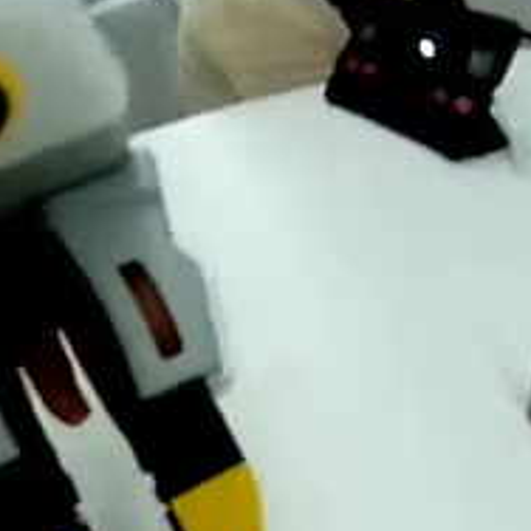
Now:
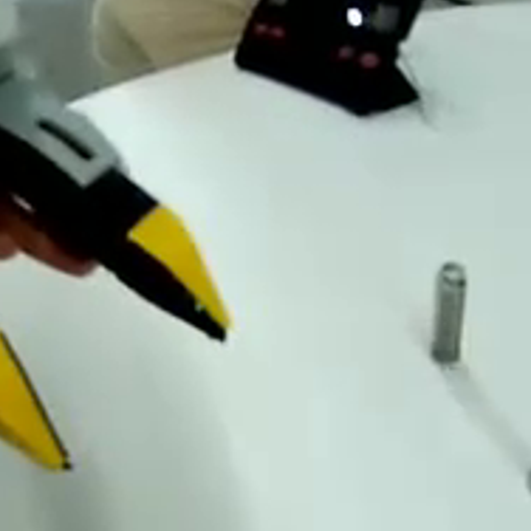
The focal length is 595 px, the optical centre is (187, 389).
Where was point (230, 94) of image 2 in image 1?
[321, 132]
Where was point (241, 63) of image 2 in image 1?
[331, 98]
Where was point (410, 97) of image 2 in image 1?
[501, 143]
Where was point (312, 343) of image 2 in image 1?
[411, 396]
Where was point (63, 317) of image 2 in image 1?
hidden
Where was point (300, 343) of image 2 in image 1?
[400, 395]
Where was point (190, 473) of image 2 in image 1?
[289, 521]
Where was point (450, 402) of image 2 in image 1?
out of view
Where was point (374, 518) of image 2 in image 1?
out of view
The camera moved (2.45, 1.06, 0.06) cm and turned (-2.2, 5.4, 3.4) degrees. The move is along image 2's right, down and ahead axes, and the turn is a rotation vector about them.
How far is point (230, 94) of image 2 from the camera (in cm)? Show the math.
Match in image 1: (321, 132)
Lens distortion: too large to triangulate
Estimated depth ≈ 56.3 cm
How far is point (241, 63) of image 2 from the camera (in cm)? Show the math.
Match in image 1: (331, 98)
Lens distortion: too large to triangulate
Estimated depth ≈ 59.5 cm
